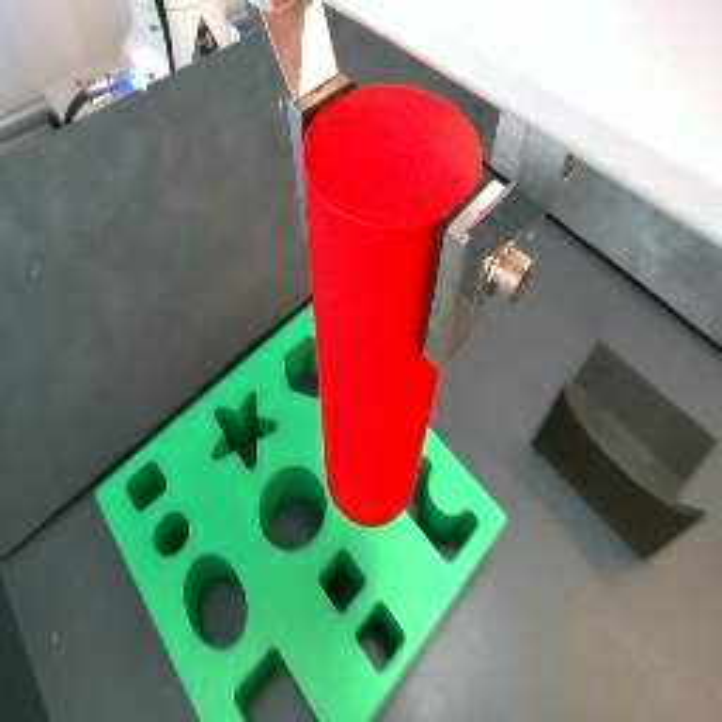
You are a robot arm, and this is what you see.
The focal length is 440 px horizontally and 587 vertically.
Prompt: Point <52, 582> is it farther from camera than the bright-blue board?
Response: I don't see any bright-blue board in this image.

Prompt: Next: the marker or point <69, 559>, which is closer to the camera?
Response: I can't spot any marker.

